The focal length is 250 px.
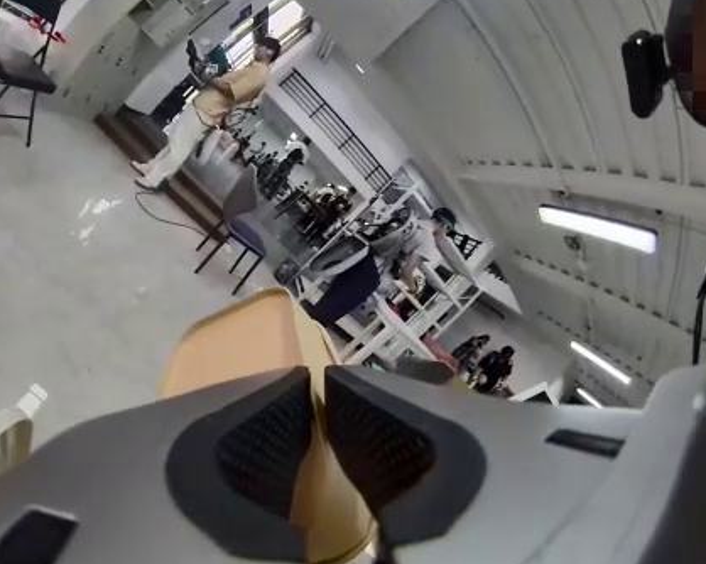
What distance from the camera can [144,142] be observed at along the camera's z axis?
1834mm

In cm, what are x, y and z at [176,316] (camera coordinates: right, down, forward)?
(-91.1, 21.1, 114.8)

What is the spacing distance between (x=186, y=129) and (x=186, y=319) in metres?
1.59

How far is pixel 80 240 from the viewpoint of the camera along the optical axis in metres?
0.79

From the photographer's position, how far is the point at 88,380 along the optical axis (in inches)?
21.81

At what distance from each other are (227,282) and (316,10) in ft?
11.43

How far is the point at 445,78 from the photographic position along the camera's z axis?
2310mm

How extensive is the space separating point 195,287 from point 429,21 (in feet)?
10.30

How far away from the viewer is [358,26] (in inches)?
82.76

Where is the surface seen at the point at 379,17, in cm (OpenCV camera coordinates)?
(42.2, -271.4, 187.4)

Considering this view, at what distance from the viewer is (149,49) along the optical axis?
1.26m

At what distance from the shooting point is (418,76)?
255.4cm

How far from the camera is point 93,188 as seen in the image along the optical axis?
103.2cm

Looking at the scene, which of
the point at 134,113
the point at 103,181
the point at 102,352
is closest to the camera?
the point at 102,352

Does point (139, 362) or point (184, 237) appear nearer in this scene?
point (139, 362)

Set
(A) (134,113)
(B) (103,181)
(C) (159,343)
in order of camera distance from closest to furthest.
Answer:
(C) (159,343) → (B) (103,181) → (A) (134,113)

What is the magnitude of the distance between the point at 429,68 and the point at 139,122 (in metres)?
3.33

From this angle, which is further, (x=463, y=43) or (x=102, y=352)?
(x=463, y=43)

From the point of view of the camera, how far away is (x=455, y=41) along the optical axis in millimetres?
1779

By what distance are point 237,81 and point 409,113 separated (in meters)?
2.42

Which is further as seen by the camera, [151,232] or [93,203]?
[151,232]

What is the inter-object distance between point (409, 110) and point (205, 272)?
3297 millimetres

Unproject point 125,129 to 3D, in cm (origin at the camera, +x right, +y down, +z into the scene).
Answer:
(-224.6, -150.5, 164.2)
